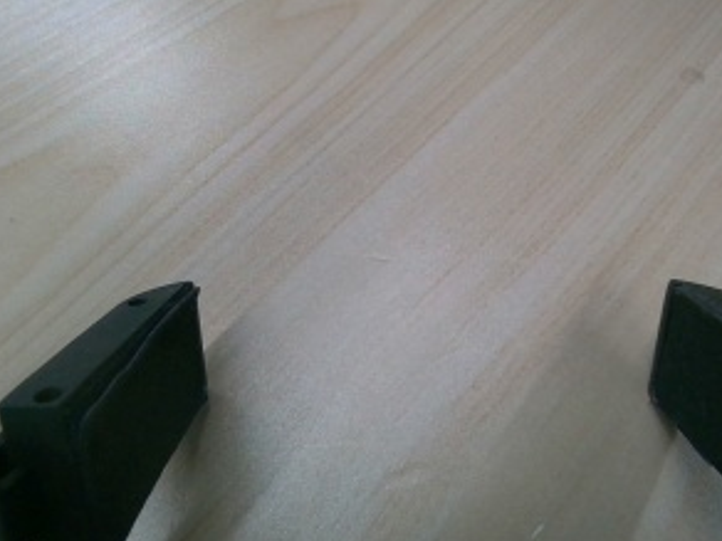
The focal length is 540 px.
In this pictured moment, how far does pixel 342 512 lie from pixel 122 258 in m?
0.07

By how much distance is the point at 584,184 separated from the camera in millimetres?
125

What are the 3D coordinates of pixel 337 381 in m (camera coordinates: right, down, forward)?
(-0.004, 0.021, 0.104)

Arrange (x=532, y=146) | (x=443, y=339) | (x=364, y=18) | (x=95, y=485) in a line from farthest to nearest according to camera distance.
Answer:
(x=364, y=18), (x=532, y=146), (x=443, y=339), (x=95, y=485)

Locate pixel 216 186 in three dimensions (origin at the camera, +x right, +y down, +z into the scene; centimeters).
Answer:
(-3.4, -2.0, 12.6)

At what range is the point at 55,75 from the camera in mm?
145

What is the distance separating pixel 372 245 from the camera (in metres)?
0.12

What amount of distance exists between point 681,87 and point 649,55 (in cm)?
1.3

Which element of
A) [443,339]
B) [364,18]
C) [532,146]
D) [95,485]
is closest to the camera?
[95,485]

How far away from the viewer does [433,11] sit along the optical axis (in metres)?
0.15

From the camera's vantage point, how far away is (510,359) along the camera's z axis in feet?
0.34

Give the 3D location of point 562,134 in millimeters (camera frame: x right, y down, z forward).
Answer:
(50, -34, 132)

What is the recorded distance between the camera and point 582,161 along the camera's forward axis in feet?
0.42

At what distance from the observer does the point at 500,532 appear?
0.09 metres

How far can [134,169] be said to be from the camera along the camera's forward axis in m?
0.13

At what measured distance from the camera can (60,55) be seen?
148 mm

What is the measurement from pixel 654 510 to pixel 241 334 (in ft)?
0.27

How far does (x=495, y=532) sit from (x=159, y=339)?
0.06 m

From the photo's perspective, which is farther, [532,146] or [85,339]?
[532,146]

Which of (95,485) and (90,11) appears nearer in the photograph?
(95,485)

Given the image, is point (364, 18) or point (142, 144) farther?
point (364, 18)
